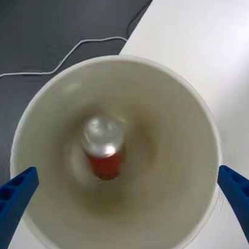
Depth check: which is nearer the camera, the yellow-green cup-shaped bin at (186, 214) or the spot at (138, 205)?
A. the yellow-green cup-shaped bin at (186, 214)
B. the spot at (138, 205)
A
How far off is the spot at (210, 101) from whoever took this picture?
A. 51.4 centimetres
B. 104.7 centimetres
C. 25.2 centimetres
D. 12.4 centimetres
A
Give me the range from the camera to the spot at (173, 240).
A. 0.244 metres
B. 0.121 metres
A
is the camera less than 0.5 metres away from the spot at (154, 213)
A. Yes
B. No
A
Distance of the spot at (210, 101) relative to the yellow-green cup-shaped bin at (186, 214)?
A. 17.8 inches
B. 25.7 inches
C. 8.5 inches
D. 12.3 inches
D
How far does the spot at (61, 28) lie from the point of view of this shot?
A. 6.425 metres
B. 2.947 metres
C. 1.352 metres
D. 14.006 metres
C
